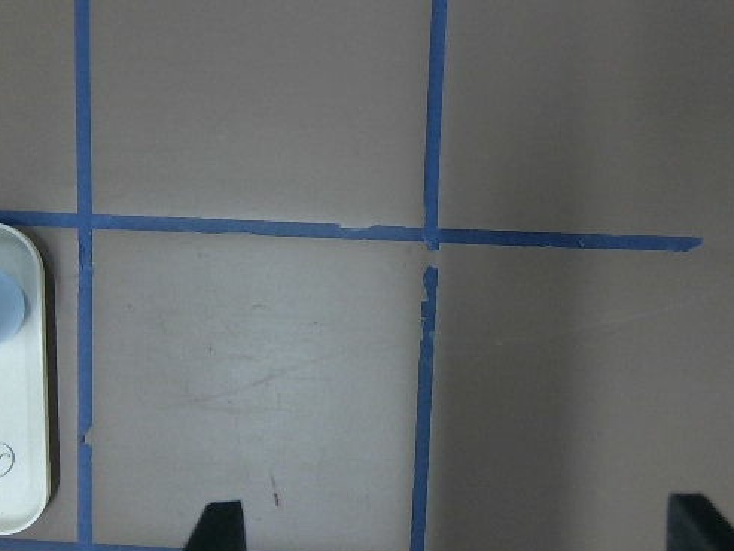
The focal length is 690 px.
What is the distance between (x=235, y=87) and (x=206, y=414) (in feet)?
0.753

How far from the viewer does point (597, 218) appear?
46.4cm

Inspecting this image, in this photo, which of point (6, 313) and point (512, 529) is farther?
point (512, 529)

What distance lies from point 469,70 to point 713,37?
16.3cm

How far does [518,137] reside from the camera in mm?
461

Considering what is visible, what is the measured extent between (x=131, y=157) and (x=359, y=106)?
0.160 metres

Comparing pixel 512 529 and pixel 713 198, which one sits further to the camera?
pixel 512 529

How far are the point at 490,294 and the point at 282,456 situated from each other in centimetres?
18.8

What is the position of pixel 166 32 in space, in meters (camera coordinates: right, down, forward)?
(-0.135, -0.164, 0.468)

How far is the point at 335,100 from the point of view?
18.36 inches

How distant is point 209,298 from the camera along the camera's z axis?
48.8 centimetres

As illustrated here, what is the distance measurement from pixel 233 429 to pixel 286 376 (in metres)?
0.055

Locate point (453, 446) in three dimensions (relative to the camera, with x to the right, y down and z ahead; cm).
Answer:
(6.1, 12.1, 48.9)

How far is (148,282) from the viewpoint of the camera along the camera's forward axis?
0.489m

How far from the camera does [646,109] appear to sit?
45.4cm

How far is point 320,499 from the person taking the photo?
0.500 m

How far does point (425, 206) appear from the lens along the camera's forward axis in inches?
18.53

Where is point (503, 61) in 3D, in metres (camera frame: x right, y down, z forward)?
(0.092, -0.143, 0.456)

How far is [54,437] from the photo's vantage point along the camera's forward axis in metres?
0.506

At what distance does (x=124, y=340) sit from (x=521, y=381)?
0.922 ft
